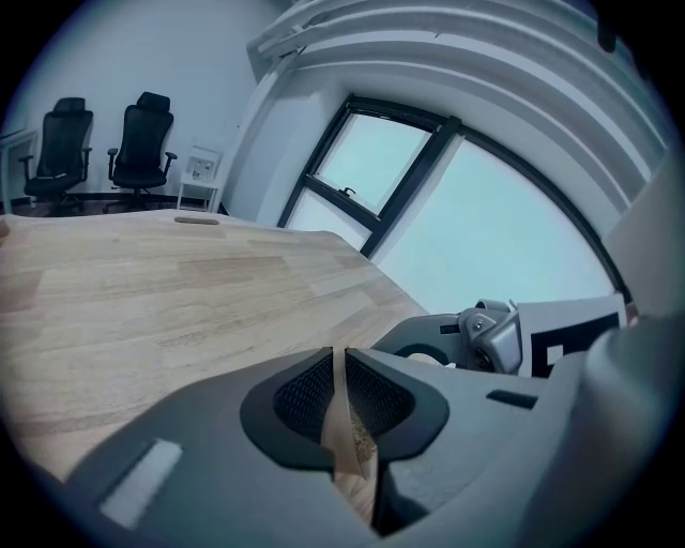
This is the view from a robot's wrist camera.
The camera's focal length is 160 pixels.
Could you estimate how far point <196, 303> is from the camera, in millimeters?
~185 mm.
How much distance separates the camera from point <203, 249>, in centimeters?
~27.0 cm.
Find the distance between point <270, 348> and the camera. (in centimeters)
~20.3 cm.
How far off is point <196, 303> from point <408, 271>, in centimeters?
~109.3 cm.
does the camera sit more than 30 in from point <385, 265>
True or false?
True.
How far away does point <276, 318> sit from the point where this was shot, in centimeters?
~25.2 cm.
